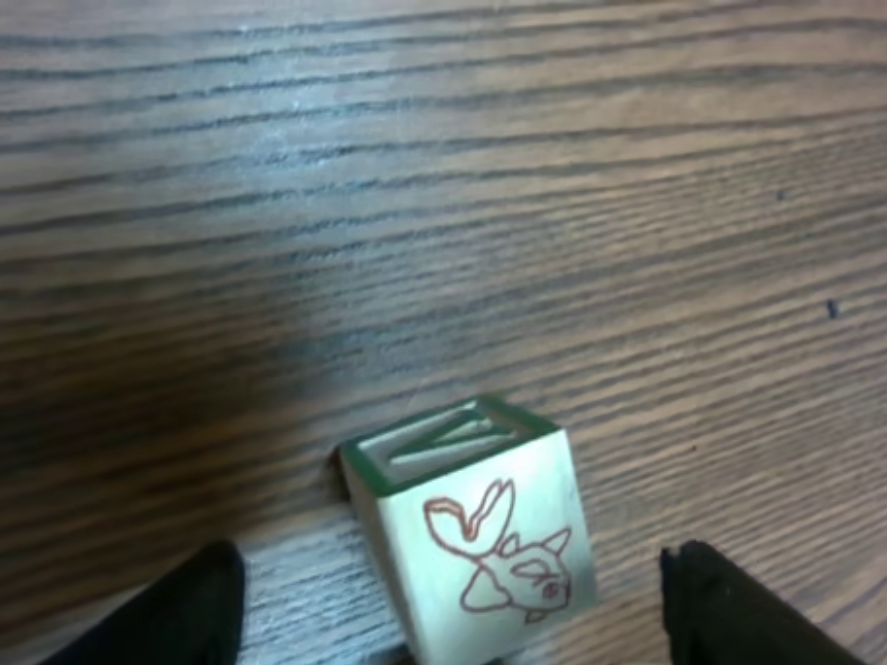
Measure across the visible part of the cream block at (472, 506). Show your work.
Actual size ~ 4.0 cm
Endpoints: (430, 413), (530, 634)
Size in pixels = sqrt((530 - 430)**2 + (634 - 413)**2) = 243 px
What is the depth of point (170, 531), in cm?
10.3
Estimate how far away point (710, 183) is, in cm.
13.2
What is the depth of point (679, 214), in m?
0.131
